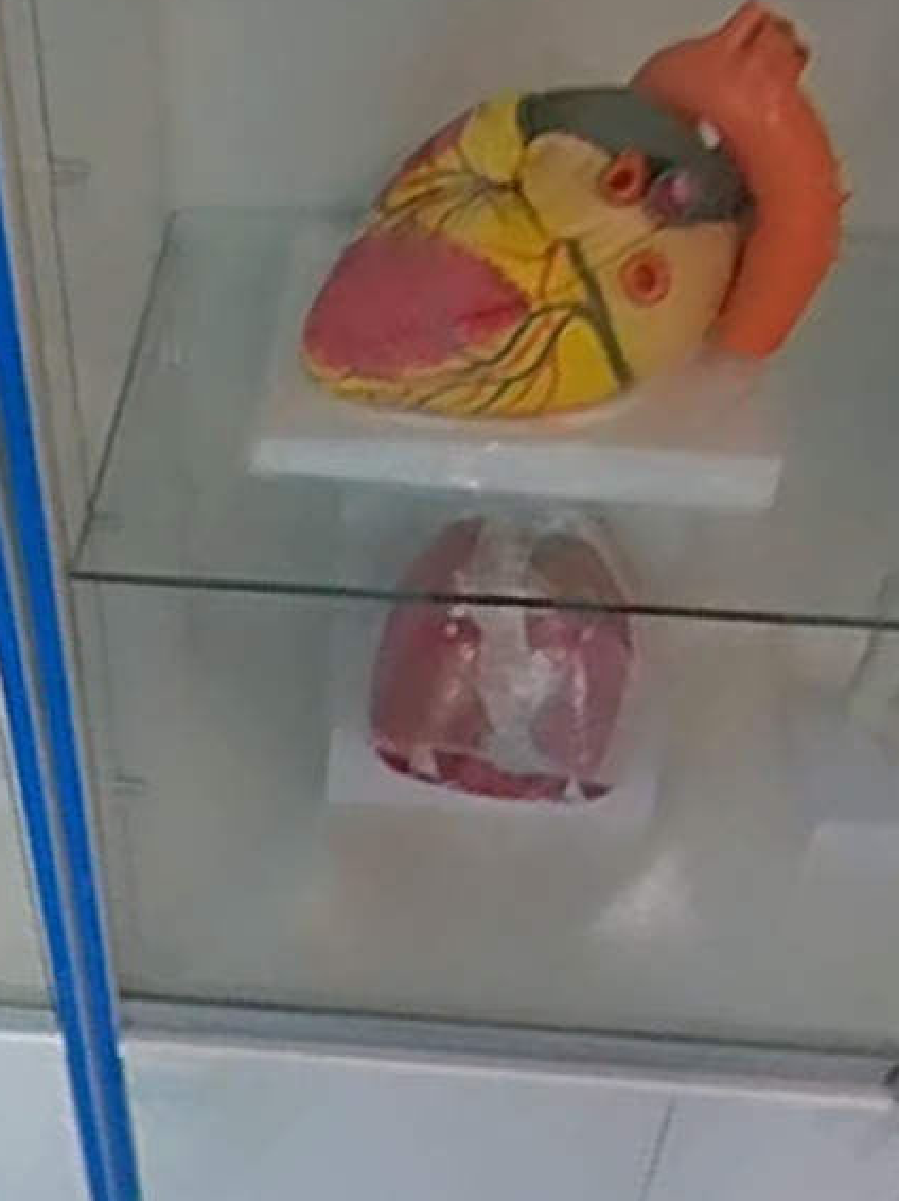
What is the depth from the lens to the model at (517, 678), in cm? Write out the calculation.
Opposite edges: (500, 517), (500, 801)
True span parallel to the image plane ≈ 20.1 cm
Span in the image = 801 - 517 = 284 px
Focal length ≈ 1580 px
Depth = focal length × true span / span in the image = 1580 × 20.1 / 284 = 111.8 cm
